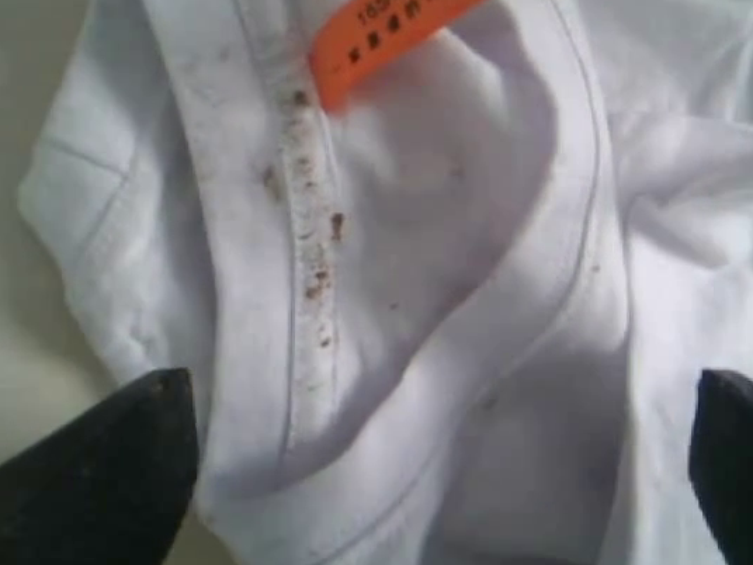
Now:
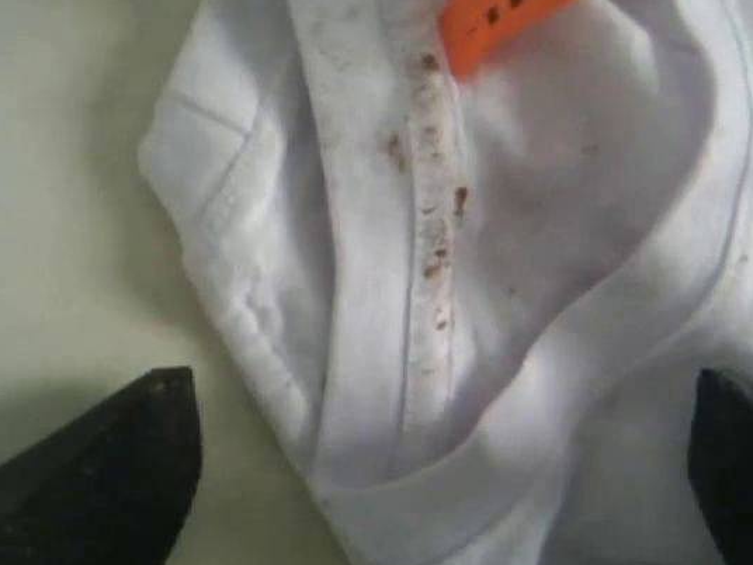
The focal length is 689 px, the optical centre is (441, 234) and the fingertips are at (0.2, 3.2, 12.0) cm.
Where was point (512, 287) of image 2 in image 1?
[393, 303]
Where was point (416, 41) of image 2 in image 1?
[287, 79]
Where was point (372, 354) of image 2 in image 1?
[257, 375]
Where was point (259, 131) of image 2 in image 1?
[136, 171]
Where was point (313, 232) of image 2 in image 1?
[196, 264]
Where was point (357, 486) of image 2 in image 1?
[243, 500]
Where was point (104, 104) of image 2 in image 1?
out of view
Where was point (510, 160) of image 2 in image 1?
[382, 187]
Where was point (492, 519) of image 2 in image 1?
[373, 521]
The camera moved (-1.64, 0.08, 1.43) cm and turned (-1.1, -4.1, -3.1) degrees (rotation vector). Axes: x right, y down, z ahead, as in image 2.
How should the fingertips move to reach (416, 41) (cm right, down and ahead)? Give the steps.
In image 1: (287, 79)
Lens distortion: small
Without the rotation = (287, 79) rotated by (1.1, 4.1, 3.1) degrees = (346, 60)
Shift in x = 346 - 416 = -70 px
Pixels from centre = 346 - 441 = -95 px
Depth = (focal length * move right - pixels from centre * move ahead) / shift = (689 * (-1.64) - (-95) * 1.43) / (-70) = (-1129.96 - (-135.85)) / (-70) = -994.11 / (-70) = 14.2 cm
Right of the camera = (x - centre x) * depth / focal length = (416 - 441) * 14.2 / 689 = -0.5 cm
Down from the camera = (y - centre y) * depth / focal length = (41 - 234) * 14.2 / 689 = -4.0 cm
Offset = (right, down, depth) - fingertips = (-0.5, -4.0, 14.2) - (0.2, 3.2, 12.0) = (-0.7, -7.2, 2.2) cm
Between the fingers? no
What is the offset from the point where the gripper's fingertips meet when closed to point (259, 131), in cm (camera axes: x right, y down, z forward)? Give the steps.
In image 1: (136, 171)
Lens distortion: small
Without the rotation = (136, 171) rotated by (1.1, 4.1, 3.1) degrees = (197, 145)
Shift in x = 197 - 259 = -62 px
Pixels from centre = 197 - 441 = -244 px
Depth = (focal length * move right - pixels from centre * move ahead) / shift = (689 * (-1.64) - (-244) * 1.43) / (-62) = (-1129.96 - (-348.92)) / (-62) = -781.04 / (-62) = 12.6 cm
Right of the camera = (x - centre x) * depth / focal length = (259 - 441) * 12.6 / 689 = -3.3 cm
Down from the camera = (y - centre y) * depth / focal length = (131 - 234) * 12.6 / 689 = -1.9 cm
Offset = (right, down, depth) - fingertips = (-3.3, -1.9, 12.6) - (0.2, 3.2, 12.0) = (-3.5, -5.1, 0.6) cm
Between the fingers? no
